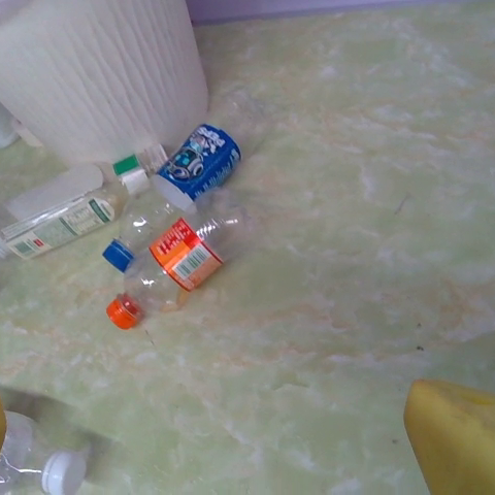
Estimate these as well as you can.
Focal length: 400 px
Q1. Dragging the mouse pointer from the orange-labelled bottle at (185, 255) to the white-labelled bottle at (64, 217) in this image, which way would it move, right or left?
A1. Left.

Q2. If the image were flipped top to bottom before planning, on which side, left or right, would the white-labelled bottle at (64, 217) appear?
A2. Left.

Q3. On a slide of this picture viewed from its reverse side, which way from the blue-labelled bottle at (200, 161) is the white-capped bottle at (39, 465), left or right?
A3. Right.

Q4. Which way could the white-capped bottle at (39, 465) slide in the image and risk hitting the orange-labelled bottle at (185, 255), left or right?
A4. Right.

